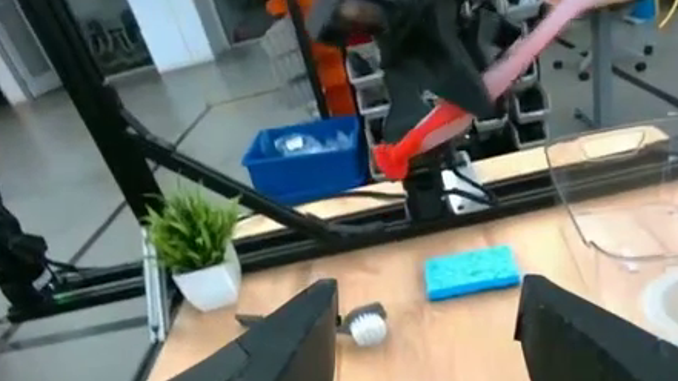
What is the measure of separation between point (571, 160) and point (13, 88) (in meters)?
6.690

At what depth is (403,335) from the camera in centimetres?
52.4

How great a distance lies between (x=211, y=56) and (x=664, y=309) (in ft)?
20.247

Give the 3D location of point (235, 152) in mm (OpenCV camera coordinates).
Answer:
(-729, -266, 3629)

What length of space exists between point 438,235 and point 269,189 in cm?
181.1

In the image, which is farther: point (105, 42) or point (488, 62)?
point (105, 42)

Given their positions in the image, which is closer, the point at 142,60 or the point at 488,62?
the point at 488,62

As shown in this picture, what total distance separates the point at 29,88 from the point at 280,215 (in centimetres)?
643.1

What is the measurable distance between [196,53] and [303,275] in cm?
574.6

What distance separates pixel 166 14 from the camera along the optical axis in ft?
18.894

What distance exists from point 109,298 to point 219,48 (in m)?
5.648

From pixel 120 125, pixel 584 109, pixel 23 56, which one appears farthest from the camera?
pixel 23 56

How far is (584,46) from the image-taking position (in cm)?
362.3

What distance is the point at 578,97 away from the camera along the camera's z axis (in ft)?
9.988

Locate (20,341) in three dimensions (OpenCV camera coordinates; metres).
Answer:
(-1.471, 0.705, 2.361)

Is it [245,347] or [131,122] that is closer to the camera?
[245,347]

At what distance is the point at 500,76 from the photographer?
0.999 feet

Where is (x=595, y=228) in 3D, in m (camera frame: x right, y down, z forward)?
(0.319, 0.047, 0.588)

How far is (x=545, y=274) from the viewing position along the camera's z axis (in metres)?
0.544

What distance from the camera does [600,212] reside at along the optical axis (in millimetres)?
613

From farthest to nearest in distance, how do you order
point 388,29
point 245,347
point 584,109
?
point 584,109 > point 388,29 > point 245,347

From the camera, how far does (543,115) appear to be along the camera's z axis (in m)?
2.261

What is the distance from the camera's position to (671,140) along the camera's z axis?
65.3 cm
